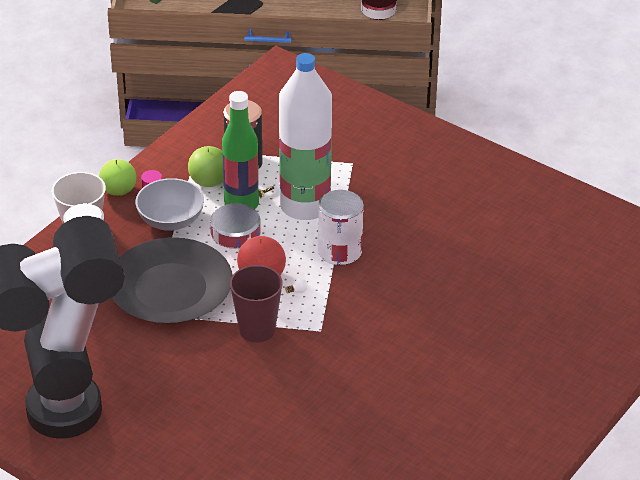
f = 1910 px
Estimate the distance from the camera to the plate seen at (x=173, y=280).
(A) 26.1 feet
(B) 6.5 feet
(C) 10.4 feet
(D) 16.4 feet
(C) 10.4 feet
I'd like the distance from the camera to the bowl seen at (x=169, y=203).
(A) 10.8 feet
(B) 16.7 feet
(A) 10.8 feet
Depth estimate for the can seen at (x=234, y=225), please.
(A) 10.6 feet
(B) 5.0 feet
(A) 10.6 feet
